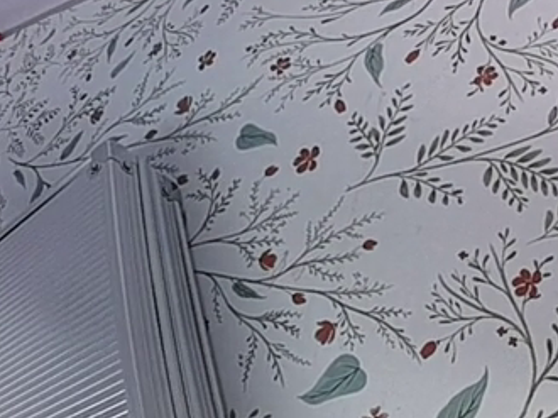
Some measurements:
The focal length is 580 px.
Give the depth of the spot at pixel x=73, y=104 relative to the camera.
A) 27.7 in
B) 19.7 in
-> B) 19.7 in
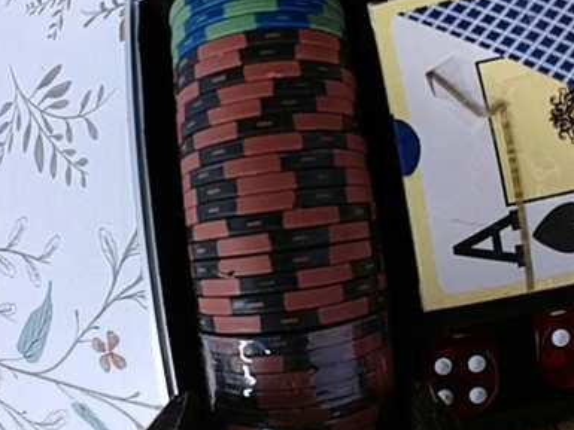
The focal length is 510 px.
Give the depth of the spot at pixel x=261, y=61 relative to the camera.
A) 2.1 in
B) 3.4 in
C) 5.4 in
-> B) 3.4 in
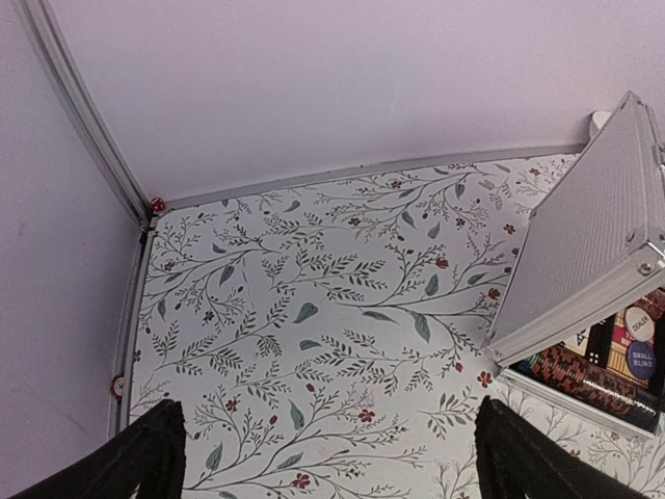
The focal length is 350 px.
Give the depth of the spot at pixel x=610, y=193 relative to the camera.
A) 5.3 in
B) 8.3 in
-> B) 8.3 in
